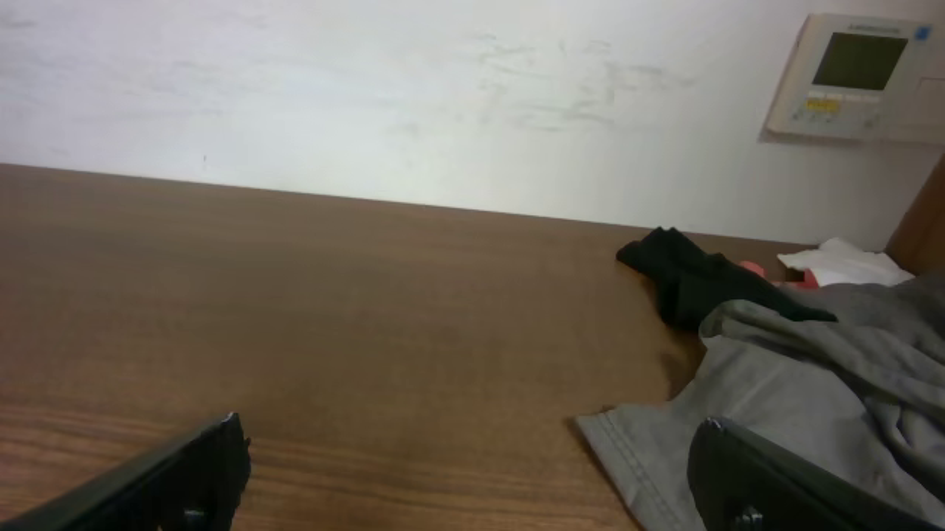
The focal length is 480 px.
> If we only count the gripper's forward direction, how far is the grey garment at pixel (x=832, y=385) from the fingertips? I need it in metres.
approx. 0.170 metres
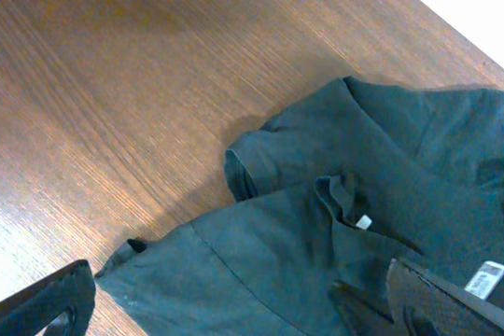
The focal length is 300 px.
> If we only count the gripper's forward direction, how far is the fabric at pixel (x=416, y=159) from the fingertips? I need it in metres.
approx. 0.236 metres
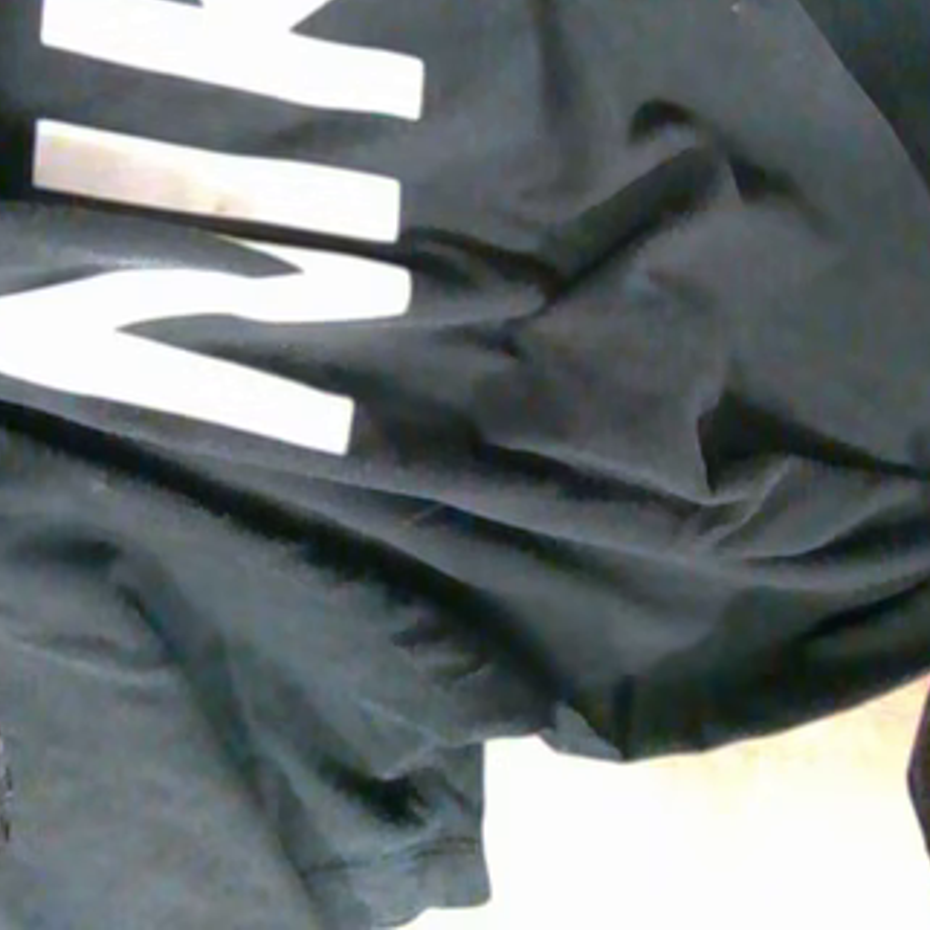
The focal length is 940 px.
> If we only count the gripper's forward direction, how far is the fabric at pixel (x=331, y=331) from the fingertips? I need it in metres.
approx. 0.148 metres
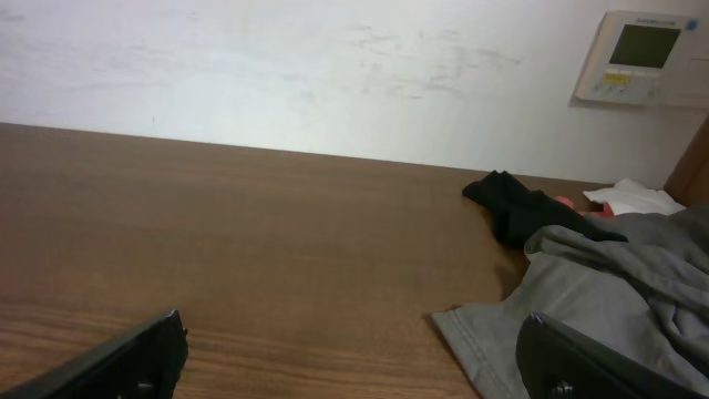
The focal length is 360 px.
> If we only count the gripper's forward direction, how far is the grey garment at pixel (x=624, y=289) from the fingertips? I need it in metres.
approx. 0.170 metres
